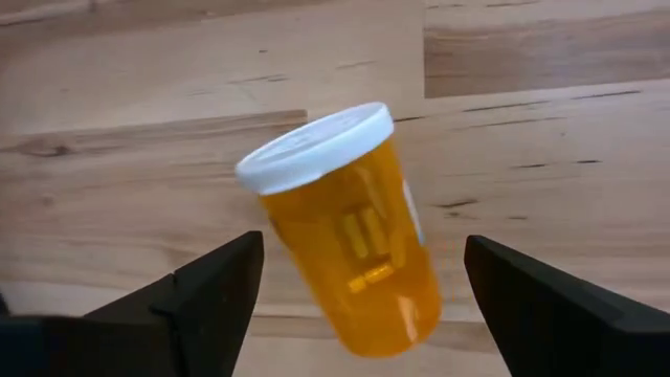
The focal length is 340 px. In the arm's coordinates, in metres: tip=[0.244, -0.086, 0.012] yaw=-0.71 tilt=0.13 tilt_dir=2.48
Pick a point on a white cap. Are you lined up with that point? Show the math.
White cap: pixel (321, 146)
Where the gripper would land: (368, 250)
Offset right in the picture: about -0.011 m
Offset up in the picture: about 0.038 m
Picture right, in the arm's axes = (cos(yaw), sin(yaw)) = (cos(-0.71), sin(-0.71)) = (0.758, -0.652)
Picture up, in the arm's axes = (-sin(yaw), cos(yaw)) = (0.652, 0.758)
Move = offset right * picture right + offset up * picture up = -0.011 * (0.758, -0.652) + 0.038 * (0.652, 0.758) = (0.016, 0.036) m
Target = tip + move = (0.244, -0.086) + (0.016, 0.036) = (0.260, -0.050) m
Distance to move = sqrt(0.016^2 + 0.036^2) = 0.039 m
Lined up (within 0.02 m)? 0.039 >= 0.02, so no
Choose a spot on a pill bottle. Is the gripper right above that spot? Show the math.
Pill bottle: pixel (321, 174)
Where the gripper would land: (368, 250)
Offset right in the picture: about -0.011 m
Offset up in the picture: about 0.031 m
Picture right, in the arm's axes = (cos(yaw), sin(yaw)) = (cos(-0.71), sin(-0.71)) = (0.758, -0.652)
Picture up, in the arm's axes = (-sin(yaw), cos(yaw)) = (0.652, 0.758)
Move = offset right * picture right + offset up * picture up = -0.011 * (0.758, -0.652) + 0.031 * (0.652, 0.758) = (0.012, 0.031) m
Target = tip + move = (0.244, -0.086) + (0.012, 0.031) = (0.256, -0.055) m
Distance to move = sqrt(0.012^2 + 0.031^2) = 0.033 m
Lined up (within 0.02 m)? 0.033 >= 0.02, so no
